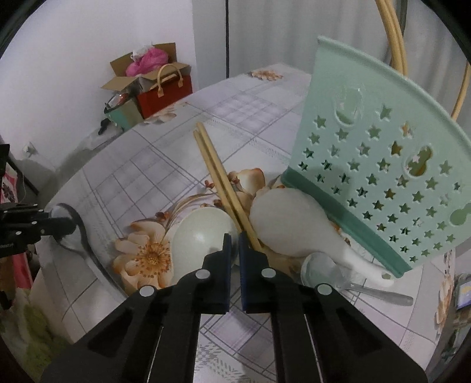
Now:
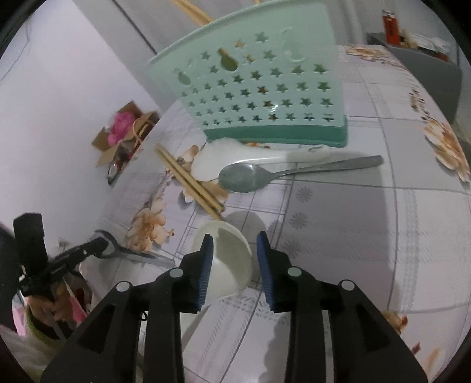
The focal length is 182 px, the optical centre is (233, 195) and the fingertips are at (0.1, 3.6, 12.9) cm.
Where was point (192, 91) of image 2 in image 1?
[336, 131]
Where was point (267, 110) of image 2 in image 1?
[385, 220]
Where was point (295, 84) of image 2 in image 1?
[427, 230]
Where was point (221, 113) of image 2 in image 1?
[339, 179]
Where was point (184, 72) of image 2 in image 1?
[359, 108]
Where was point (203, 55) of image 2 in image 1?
[404, 125]
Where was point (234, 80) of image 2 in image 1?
[397, 178]
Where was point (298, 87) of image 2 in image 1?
[426, 232]
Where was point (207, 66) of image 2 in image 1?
[395, 139]
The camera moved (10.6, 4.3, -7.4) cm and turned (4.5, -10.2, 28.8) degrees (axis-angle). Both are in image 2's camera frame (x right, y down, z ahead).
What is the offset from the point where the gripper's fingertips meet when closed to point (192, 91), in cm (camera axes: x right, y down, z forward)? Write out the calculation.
Same point in image 1: (336, 131)
Lens distortion: too large to triangulate
Estimated depth ≈ 17.2 cm
Right of the camera ≈ -4.5 cm
Down from the camera ≈ -11.4 cm
Offset = (right, down, depth) - fingertips = (-4.5, -11.4, 17.2) - (0.1, 3.6, 12.9) = (-4.6, -15.0, 4.3) cm
Between the fingers? no
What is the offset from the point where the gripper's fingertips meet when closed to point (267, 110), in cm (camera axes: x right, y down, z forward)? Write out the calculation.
Same point in image 1: (385, 220)
Lens distortion: too large to triangulate
Estimated depth ≈ 16.1 cm
Right of the camera ≈ 3.3 cm
Down from the camera ≈ -8.3 cm
Offset = (right, down, depth) - fingertips = (3.3, -8.3, 16.1) - (0.1, 3.6, 12.9) = (3.2, -11.9, 3.2) cm
Between the fingers? no
